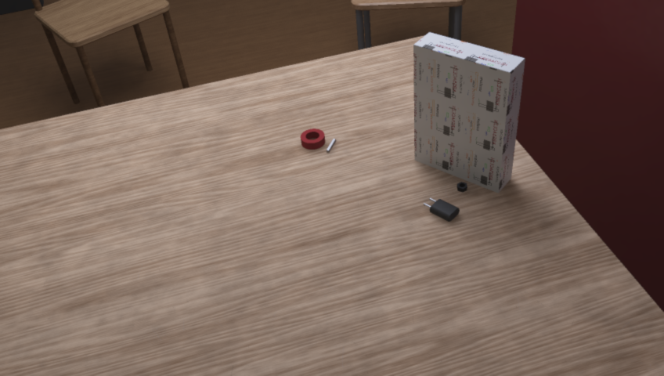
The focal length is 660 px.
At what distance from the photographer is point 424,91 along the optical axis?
131.2 cm

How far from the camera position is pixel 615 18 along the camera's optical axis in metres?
1.473

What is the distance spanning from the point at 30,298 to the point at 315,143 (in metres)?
0.663

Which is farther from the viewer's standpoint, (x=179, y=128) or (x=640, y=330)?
(x=179, y=128)

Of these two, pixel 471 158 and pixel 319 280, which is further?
pixel 471 158

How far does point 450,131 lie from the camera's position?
1.328 m

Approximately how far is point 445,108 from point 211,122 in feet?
2.010

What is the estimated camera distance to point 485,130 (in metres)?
1.268

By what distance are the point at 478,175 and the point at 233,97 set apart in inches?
27.11

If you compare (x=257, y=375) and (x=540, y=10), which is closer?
(x=257, y=375)

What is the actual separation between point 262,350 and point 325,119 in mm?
663

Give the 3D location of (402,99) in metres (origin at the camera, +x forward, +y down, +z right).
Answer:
(1.627, -0.217, 0.172)

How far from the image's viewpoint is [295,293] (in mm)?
1191

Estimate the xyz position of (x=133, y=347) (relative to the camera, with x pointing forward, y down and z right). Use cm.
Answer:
(113.2, 27.3, -34.0)

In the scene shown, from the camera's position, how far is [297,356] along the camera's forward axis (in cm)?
108.8

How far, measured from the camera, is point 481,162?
1322 millimetres

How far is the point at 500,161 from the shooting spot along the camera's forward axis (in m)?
1.289
